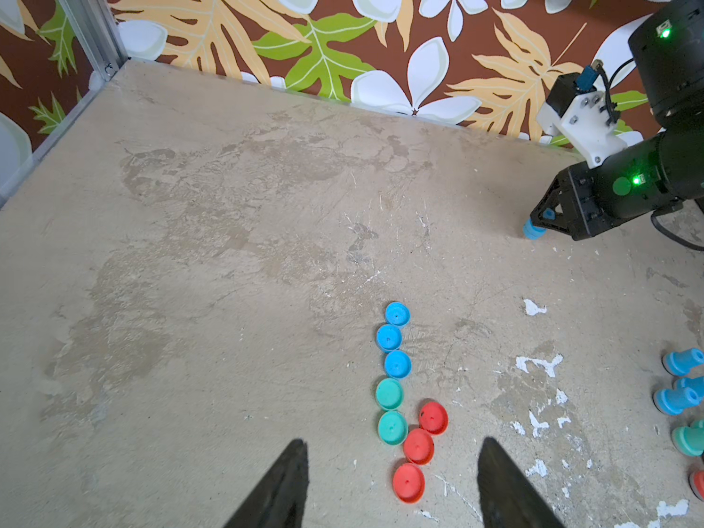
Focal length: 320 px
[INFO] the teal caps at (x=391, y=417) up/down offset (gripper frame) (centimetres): 14 down
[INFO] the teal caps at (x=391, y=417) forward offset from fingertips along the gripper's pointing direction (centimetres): 14
